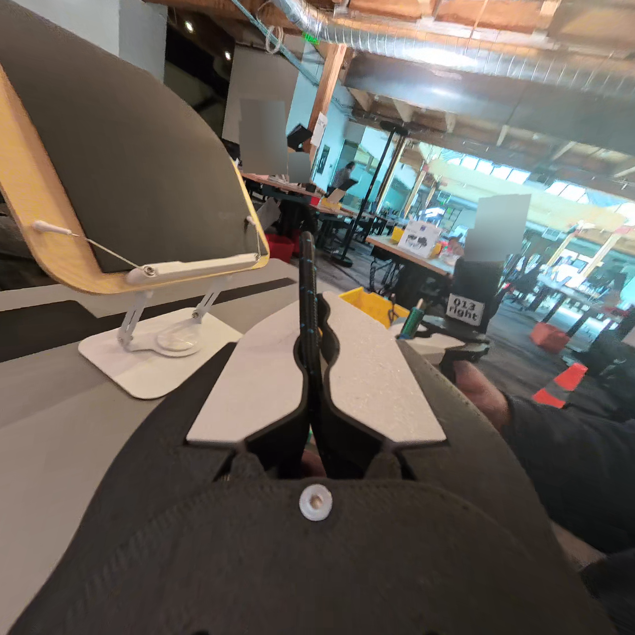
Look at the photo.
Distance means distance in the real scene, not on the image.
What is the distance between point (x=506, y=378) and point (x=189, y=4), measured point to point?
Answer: approx 766.6 cm
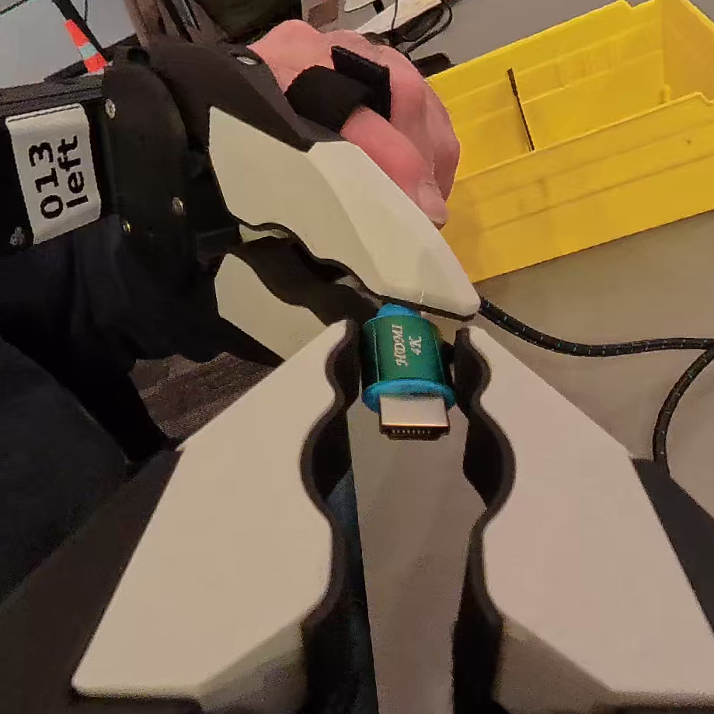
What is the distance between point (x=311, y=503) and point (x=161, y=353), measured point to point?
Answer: approx 39.1 cm
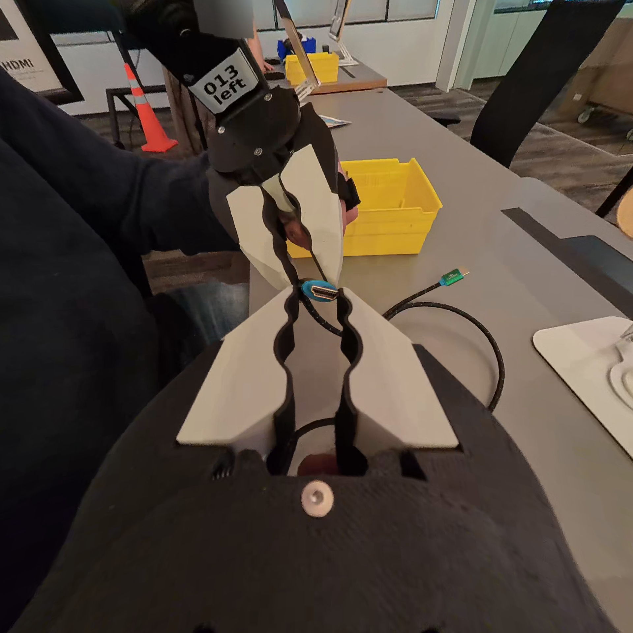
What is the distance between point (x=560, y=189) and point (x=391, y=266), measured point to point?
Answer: approx 246.3 cm
